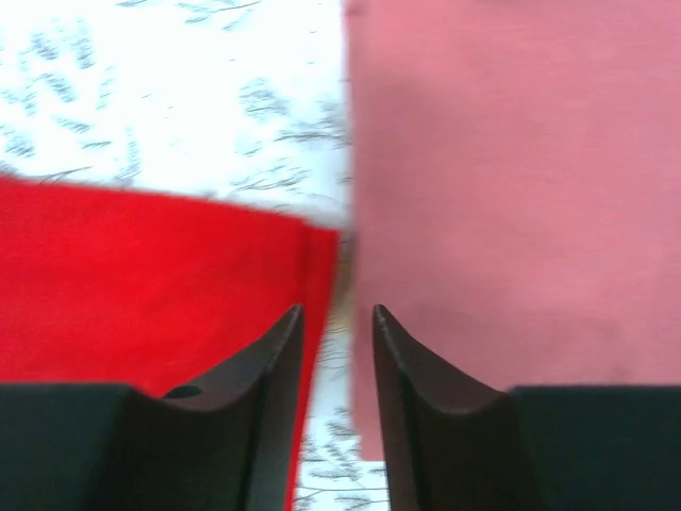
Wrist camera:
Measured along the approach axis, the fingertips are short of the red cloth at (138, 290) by 2.8 cm.
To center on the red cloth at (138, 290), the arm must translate left.
